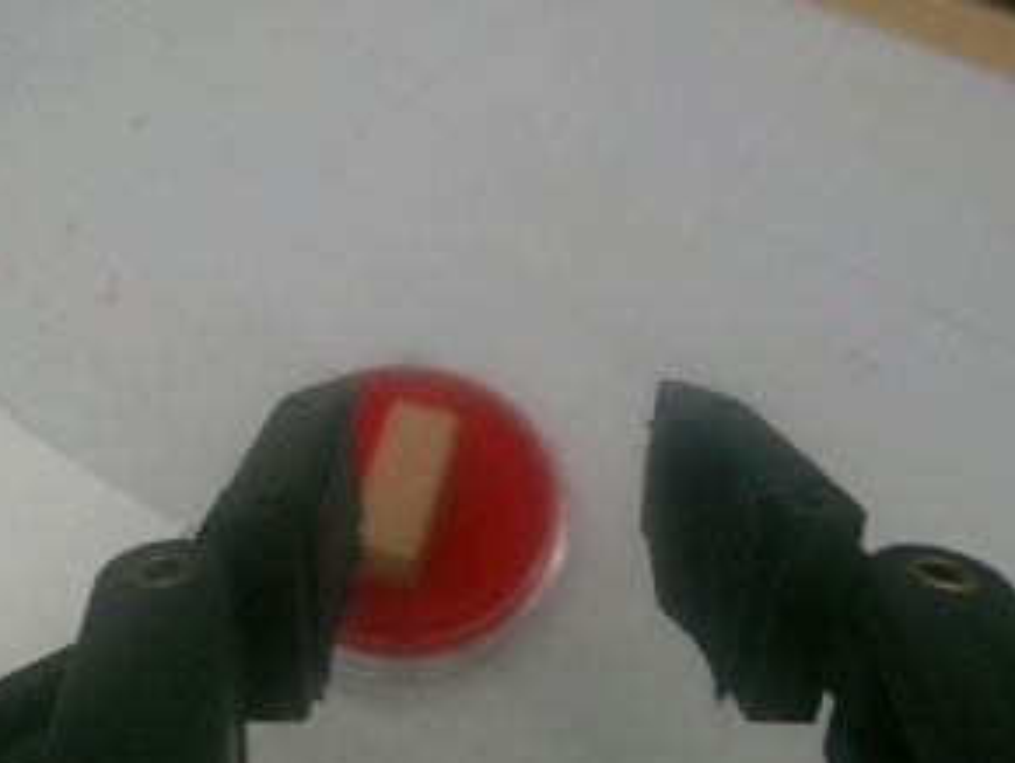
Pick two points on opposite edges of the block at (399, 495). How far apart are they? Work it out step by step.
True size: about 4.0 cm
Edges: (376, 580), (424, 408)
Size in the image = sqrt((424 - 376)^2 + (580 - 408)^2) = 179 px
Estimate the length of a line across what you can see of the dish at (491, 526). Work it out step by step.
True size: about 7.4 cm
Edges: (448, 671), (463, 377)
Size in the image = sqrt((463 - 448)^2 + (671 - 377)^2) = 294 px
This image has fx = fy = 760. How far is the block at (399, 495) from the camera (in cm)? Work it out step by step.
Distance = focal length * true size / size in the image = 760 * 4.0 / 179 = 17.0 cm
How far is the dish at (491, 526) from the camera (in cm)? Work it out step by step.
Distance = focal length * true size / size in the image = 760 * 7.4 / 294 = 19.1 cm
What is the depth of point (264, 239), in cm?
24.5
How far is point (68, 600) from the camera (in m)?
0.181
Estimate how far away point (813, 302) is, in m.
0.243
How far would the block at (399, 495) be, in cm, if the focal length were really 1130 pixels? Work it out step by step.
Distance = focal length * true size / size in the image = 1130 * 4.0 / 179 = 25.3 cm
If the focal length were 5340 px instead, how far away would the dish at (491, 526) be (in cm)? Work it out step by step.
Distance = focal length * true size / size in the image = 5340 * 7.4 / 294 = 134.4 cm
